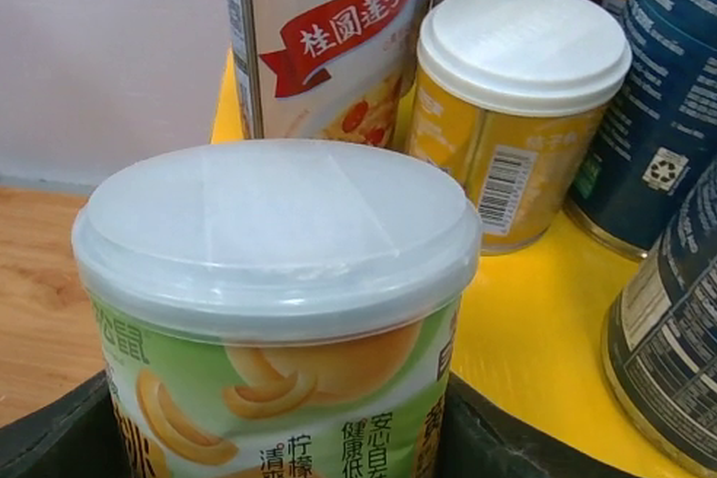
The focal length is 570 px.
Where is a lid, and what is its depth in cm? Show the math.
Pixel: (258, 241)
Opposite edges: (73, 241), (478, 241)
Size in the image = 478 - 73 = 405 px
Real size ≈ 6.6 cm
Distance from the camera = focal length × real size / size in the image = 570 × 6.6 / 405 = 9.3 cm
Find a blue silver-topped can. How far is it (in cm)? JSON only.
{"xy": [701, 15], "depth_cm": 15.5}
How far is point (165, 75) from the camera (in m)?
0.62
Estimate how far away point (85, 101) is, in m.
0.67
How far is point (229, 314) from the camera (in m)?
0.08
